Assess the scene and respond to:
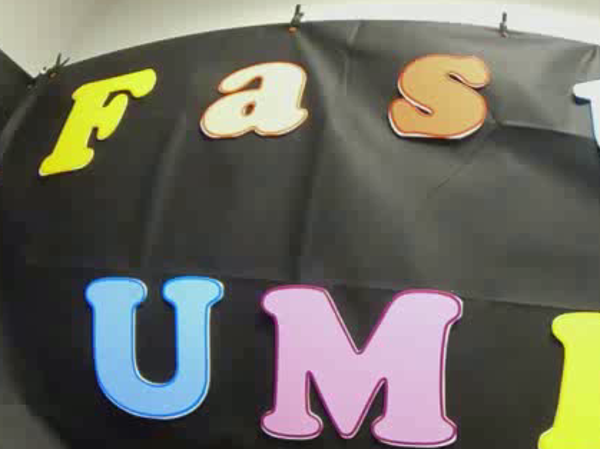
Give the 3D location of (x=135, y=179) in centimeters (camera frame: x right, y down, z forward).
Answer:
(-37.7, -13.4, 99.3)

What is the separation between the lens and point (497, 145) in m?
0.84

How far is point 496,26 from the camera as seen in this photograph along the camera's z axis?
101.0 cm

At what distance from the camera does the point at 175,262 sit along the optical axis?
892 mm

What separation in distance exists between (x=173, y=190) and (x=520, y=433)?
867 millimetres

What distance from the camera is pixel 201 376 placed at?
798 millimetres

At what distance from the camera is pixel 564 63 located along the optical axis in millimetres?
897

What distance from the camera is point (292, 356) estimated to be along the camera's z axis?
2.517 feet

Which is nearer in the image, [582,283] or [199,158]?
[582,283]

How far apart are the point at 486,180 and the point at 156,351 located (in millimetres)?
720

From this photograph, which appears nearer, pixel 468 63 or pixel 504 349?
pixel 504 349

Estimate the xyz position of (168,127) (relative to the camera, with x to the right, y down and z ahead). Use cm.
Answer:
(-31.8, -26.5, 102.6)

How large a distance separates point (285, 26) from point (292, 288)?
77.1cm

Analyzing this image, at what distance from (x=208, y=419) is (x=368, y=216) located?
0.52 m

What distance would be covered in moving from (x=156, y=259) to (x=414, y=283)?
513 mm

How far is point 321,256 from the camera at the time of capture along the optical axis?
0.83 meters

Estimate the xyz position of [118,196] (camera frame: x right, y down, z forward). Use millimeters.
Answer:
(-416, -96, 987)

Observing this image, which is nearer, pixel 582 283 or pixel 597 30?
pixel 582 283

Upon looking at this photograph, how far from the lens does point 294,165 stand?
920mm

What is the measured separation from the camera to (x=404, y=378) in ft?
2.31

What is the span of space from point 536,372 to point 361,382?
305 millimetres
